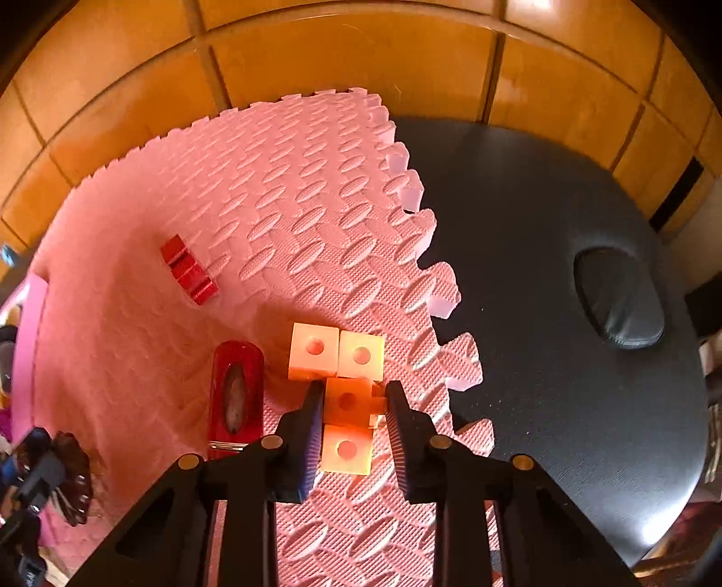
**Question:** Estimate the distance from the camera to the red notched block @ [190, 271]. I need it in metres. Tell me briefly.
**Answer:** Approximately 0.132 m.

**Question:** Give an estimate of the distance between the spot at [451, 418] and the red notched block @ [190, 271]. I need it in metres. Tell me briefly.
**Answer:** 0.156 m

**Question:** Measure how far the red cylinder @ [237, 398] and the spot at [311, 205] are from each other. I need it in metres. Tell me briefly.
**Answer:** Best guess: 0.139 m.

**Question:** Find the real distance, not the image one, between the spot at [139, 202] and the spot at [171, 342]. I need it in metres. Tell me briefly.
**Answer:** ~0.193 m

**Question:** what is distance of the red cylinder @ [237, 398] to the camera
I need it in metres. Tell me briefly.
**Answer:** About 0.109 m from the camera.

**Question:** distance between the spot at [353, 137] and the spot at [416, 126]? I need it in metres. Tell me briefly.
**Answer:** approx 0.113 m

**Question:** Would you say the spot at [416, 126] sits under 0.7 m away from the camera?
**Answer:** yep

**Question:** i need the depth for the spot at [139, 202]
I need it in metres. Tell me briefly.
**Answer:** Roughly 0.213 m.

